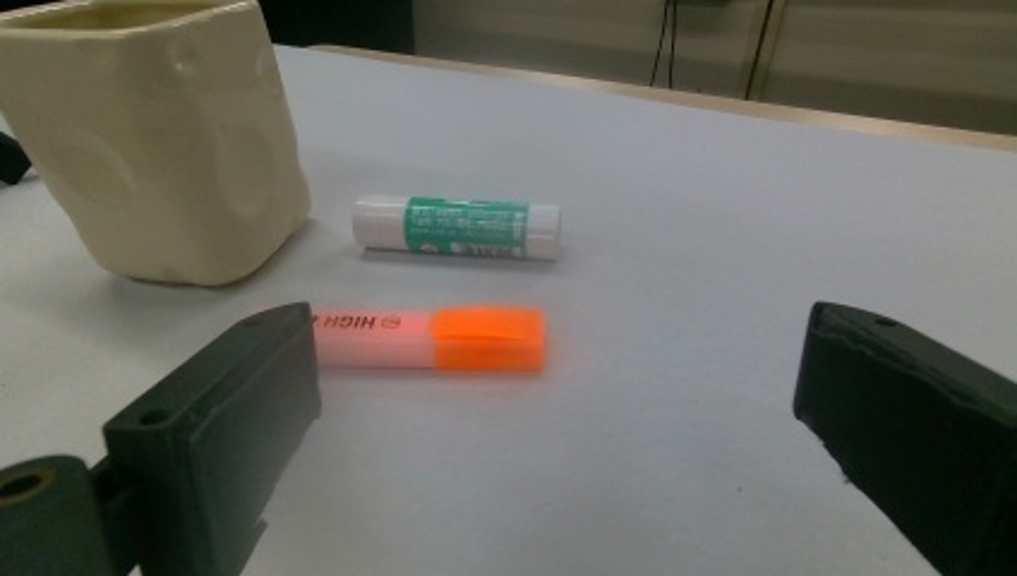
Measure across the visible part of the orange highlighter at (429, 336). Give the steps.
Actual size ≈ 2.0 cm
Opposite edges: (429, 313), (429, 368)
Size in pixels = 368 − 313 = 55 px
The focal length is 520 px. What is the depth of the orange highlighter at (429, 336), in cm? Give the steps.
Depth = focal length × actual size ÷ size in pixels = 520 × 2.0 ÷ 55 = 18.9 cm
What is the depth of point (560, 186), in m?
0.30
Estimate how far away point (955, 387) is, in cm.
6.6
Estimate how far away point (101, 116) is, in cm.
17.9
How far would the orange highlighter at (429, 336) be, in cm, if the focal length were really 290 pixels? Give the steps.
Depth = focal length × actual size ÷ size in pixels = 290 × 2.0 ÷ 55 = 10.5 cm
